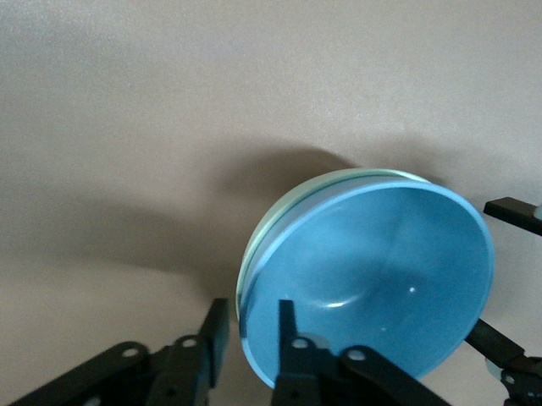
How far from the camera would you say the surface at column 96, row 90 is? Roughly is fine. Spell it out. Seven inches.
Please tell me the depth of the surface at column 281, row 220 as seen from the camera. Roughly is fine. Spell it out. Six inches.
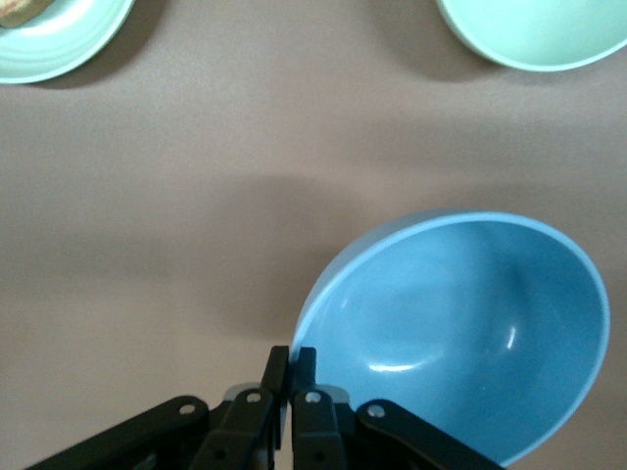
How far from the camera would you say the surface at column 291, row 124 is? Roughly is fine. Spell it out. Ten inches.
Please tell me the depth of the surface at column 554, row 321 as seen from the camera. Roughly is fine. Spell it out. Seven inches.
